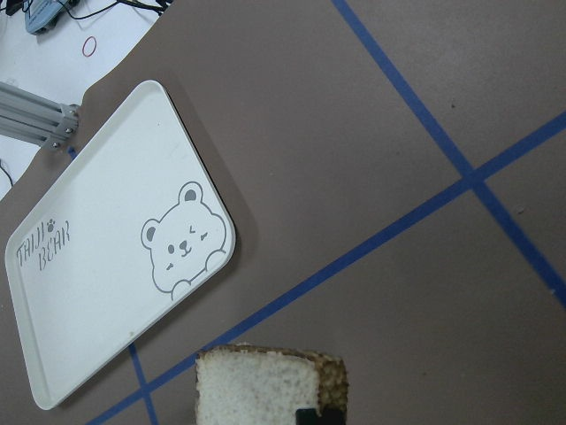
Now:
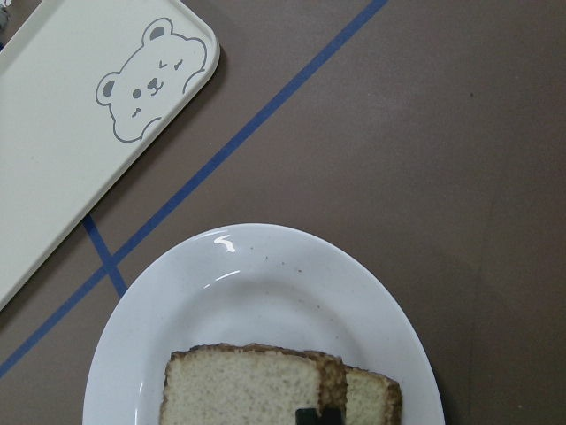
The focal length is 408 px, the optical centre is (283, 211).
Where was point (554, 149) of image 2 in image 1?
[543, 407]
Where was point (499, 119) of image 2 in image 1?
[499, 361]
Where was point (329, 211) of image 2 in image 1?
hidden
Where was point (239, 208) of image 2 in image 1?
hidden
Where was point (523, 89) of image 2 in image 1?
[525, 338]
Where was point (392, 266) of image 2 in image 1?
out of view
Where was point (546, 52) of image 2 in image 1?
[553, 306]
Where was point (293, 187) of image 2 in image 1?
hidden
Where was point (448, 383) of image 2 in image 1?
out of view
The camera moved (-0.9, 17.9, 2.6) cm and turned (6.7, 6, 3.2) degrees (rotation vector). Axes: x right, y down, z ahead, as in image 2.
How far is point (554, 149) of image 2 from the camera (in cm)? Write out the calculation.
In image 1: (543, 407)
Lens distortion: small
Without the rotation = (543, 407) rotated by (-6.7, -6, -3.2) degrees = (512, 441)
Shift in y = 441 − 149 = 292 px
Pixels from centre = 441 − 211 = 230 px
Depth = (focal length × move down − pixels from centre × move ahead) ÷ shift = (408 × 17.9 − 230 × 2.6) ÷ 292 = (7303.2 − 598) ÷ 292 = 6705.2 ÷ 292 = 23.0 cm
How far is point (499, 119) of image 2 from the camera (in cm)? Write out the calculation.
In image 1: (499, 361)
Lens distortion: small
Without the rotation = (499, 361) rotated by (-6.7, -6, -3.2) degrees = (465, 397)
Shift in y = 397 − 119 = 278 px
Pixels from centre = 397 − 211 = 186 px
Depth = (focal length × move down − pixels from centre × move ahead) ÷ shift = (408 × 17.9 − 186 × 2.6) ÷ 278 = (7303.2 − 483.6) ÷ 278 = 6819.6 ÷ 278 = 24.5 cm
